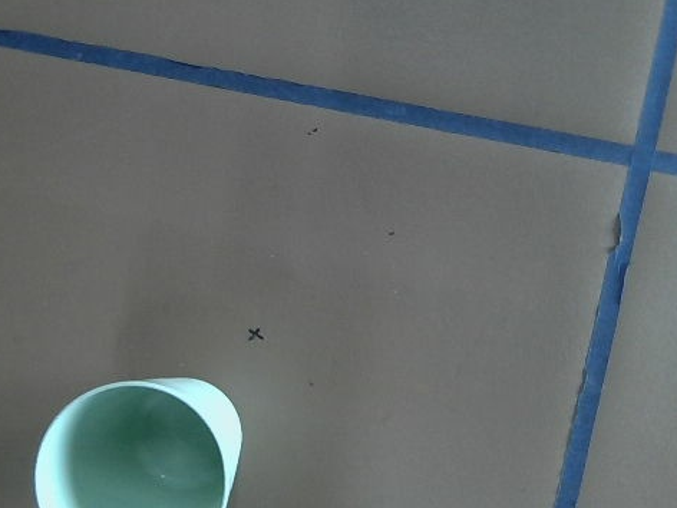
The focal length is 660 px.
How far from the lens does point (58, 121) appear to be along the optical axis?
341 millimetres

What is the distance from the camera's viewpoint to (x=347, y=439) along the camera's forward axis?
0.328 meters

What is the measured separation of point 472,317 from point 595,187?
3.40 inches

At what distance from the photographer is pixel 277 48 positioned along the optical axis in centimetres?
33.8

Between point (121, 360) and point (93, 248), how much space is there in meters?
0.059

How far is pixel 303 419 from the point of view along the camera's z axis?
32.9 centimetres

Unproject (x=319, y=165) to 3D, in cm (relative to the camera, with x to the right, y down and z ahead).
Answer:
(-1.0, -4.4, 33.5)

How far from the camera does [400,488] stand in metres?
0.326

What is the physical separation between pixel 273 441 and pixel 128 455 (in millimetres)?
72

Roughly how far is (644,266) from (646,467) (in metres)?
0.096

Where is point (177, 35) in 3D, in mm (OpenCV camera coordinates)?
(-83, -112, 340)

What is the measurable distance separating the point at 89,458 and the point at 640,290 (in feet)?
0.882

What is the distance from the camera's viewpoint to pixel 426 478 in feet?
1.068

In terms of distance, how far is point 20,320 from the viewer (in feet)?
1.105

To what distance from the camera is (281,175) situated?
335 millimetres

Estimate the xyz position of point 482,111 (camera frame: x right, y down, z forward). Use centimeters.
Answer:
(7.1, -7.0, 33.3)

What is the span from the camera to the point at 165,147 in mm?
338

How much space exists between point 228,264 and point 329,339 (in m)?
0.063
